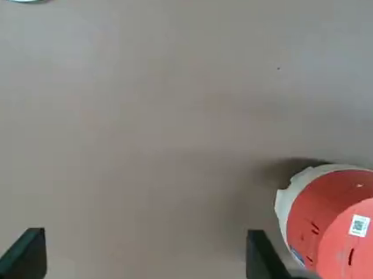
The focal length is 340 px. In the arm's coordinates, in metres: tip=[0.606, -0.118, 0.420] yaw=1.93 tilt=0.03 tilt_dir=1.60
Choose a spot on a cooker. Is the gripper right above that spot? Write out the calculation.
Cooker: pixel (362, 234)
Spot straight below the gripper: (159, 120)
Error right in the picture ≈ 0.252 m
Error up in the picture ≈ -0.121 m
Picture right, in the arm's axes = (cos(yaw), sin(yaw)) = (cos(1.93), sin(1.93)) = (-0.352, 0.936)
Picture up, in the arm's axes = (-sin(yaw), cos(yaw)) = (-0.936, -0.352)
Move = error right · picture right + error up · picture up = 0.252 · (-0.352, 0.936) + (-0.121) · (-0.936, -0.352) = (0.025, 0.278) m
New position = tip + move = (0.606, -0.118) + (0.025, 0.278) = (0.631, 0.160) m
Length of the move = √(0.025² + 0.278²) = 0.279 m
Lined up (within 0.02 m)? 0.279 ≥ 0.02, so no
